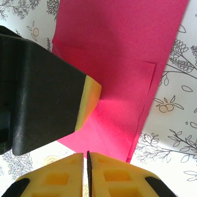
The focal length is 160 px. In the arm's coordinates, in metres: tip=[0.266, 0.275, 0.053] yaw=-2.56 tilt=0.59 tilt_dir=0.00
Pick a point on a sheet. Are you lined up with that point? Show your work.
Sheet: pixel (128, 53)
Where the gripper would land: (111, 136)
Error right in the image ≈ 0.013 m
Error up in the image ≈ 0.063 m
Image right, in the arm's axes = (cos(yaw), sin(yaw)) = (cos(-2.56), sin(-2.56)) = (-0.836, -0.549)
Image up, in the arm's axes = (-sin(yaw), cos(yaw)) = (0.549, -0.836)
Move = error right × image right + error up × image up = 0.013 × (-0.836, -0.549) + 0.063 × (0.549, -0.836) = (0.024, -0.060) m
Goal = tip + move = (0.266, 0.275) + (0.024, -0.060) = (0.290, 0.215) m
Distance to move = √(0.024² + (-0.060)²) = 0.065 m
Lined up (within 0.02 m)? 0.065 ≥ 0.02, so no
